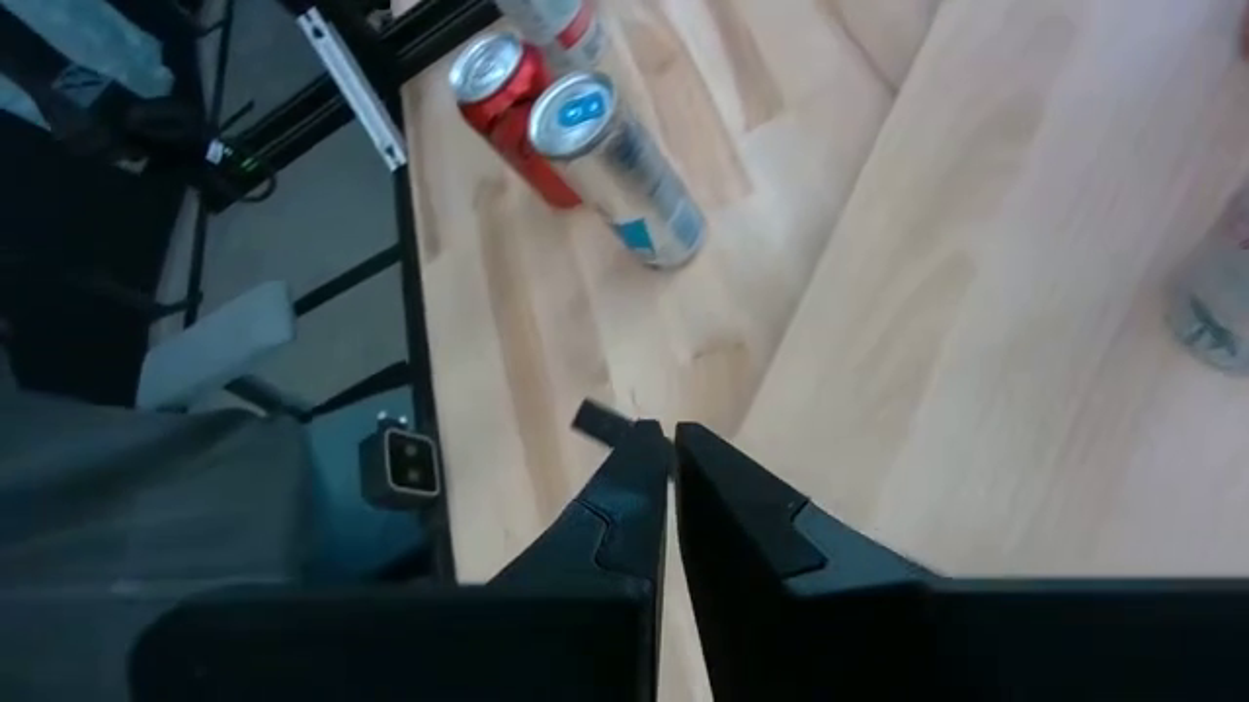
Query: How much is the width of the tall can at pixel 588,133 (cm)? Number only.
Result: 4.8
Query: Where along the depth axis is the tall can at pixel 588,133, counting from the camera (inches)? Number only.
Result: 12.4
